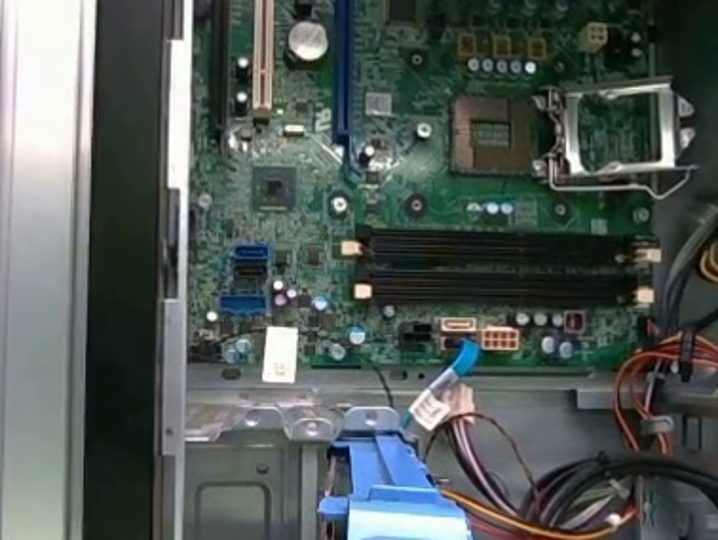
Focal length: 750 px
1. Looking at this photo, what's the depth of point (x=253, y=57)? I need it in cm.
Close to 37 centimeters.
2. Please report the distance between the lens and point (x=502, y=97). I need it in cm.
Point (x=502, y=97) sits about 39 centimeters away.
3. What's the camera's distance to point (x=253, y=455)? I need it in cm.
Point (x=253, y=455) sits about 37 centimeters away.
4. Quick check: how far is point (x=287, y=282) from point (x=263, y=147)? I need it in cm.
Looks like 7 centimeters.
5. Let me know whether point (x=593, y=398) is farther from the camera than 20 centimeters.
yes
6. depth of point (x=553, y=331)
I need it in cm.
38 centimeters or so.
